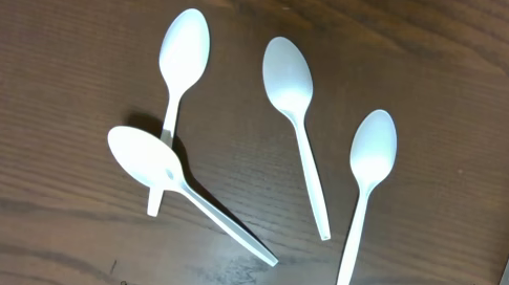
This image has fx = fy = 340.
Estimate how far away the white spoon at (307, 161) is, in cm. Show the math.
Real size ~ 16.9 cm
Endpoints: (276, 38), (327, 239)
Apparent size = sqrt((327 - 276)**2 + (239 - 38)**2) = 207 px
Distance from the camera = focal length * real size / apparent size = 340 * 16.9 / 207 = 27.8 cm
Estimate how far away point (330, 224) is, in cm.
29.1
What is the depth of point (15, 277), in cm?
29.5
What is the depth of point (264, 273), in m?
0.298
